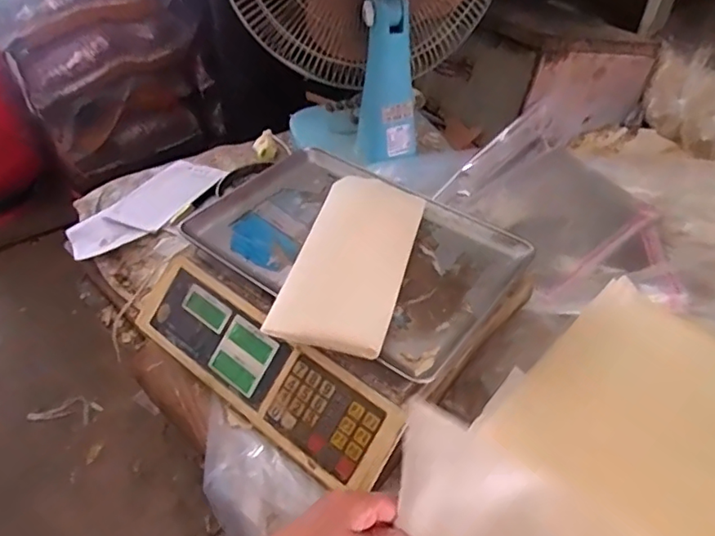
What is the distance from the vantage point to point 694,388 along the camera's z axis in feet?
1.870

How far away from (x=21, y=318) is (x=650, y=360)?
1.347 metres

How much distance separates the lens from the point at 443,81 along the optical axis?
104.5cm

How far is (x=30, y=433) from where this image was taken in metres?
1.080

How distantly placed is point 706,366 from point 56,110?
1.558 metres

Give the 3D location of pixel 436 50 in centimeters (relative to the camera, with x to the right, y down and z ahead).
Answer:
(12.2, -33.6, 87.0)

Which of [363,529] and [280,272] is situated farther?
[280,272]

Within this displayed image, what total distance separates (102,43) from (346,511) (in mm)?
1506

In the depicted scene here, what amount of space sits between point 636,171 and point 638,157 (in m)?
0.043

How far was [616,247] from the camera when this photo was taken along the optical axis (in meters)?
0.772

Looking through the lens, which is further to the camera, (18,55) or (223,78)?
(18,55)

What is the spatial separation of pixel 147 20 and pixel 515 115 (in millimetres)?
1109

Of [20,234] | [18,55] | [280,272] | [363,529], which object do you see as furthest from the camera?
[20,234]

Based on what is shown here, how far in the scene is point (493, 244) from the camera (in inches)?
24.76

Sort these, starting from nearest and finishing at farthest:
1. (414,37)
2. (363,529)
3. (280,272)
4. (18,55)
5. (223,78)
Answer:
(363,529), (280,272), (414,37), (223,78), (18,55)

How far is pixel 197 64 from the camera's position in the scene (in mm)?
1580

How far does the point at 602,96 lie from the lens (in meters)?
0.930

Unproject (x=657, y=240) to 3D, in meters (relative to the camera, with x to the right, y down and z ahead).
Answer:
(0.414, -0.038, 0.785)

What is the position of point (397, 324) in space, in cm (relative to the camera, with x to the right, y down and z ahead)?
(3.9, 5.5, 54.9)

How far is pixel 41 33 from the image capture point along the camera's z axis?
137.7 centimetres

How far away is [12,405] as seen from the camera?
1.091 metres

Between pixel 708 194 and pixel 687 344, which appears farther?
pixel 708 194

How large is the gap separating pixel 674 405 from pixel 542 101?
1.658 feet
